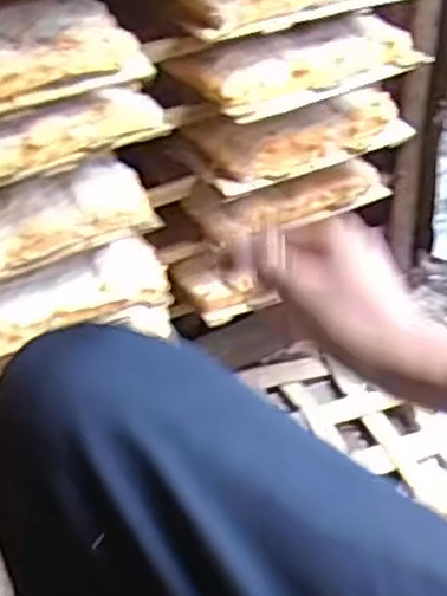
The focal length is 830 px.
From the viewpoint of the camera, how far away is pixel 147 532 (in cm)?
29.1

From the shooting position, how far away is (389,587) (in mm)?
291

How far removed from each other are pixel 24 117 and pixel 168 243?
0.249 meters

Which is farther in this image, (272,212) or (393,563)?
(272,212)

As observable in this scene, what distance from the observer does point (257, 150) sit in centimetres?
82.7

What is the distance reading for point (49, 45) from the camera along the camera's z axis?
64.8 cm

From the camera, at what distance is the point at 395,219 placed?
0.993 metres

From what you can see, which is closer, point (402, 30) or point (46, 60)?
point (46, 60)

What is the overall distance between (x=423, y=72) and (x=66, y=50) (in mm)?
395

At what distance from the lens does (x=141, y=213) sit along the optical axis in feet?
2.556

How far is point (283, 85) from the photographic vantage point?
0.781m

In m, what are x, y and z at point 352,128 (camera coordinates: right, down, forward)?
(0.132, -0.173, 0.869)

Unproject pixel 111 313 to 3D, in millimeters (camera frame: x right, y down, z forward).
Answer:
(-107, 16, 795)

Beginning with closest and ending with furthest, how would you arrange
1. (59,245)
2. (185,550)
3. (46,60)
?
(185,550), (46,60), (59,245)

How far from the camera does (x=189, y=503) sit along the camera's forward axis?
0.966 ft

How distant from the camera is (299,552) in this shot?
293mm

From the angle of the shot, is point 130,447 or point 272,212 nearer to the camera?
point 130,447

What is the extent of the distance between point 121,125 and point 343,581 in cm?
50.5

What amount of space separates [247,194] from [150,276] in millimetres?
130

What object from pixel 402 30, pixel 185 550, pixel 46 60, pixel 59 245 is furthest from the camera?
pixel 402 30

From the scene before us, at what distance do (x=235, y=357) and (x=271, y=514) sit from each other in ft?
2.125

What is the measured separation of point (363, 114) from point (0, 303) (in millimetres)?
424

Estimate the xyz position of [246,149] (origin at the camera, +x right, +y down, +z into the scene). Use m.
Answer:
(0.022, -0.144, 0.827)
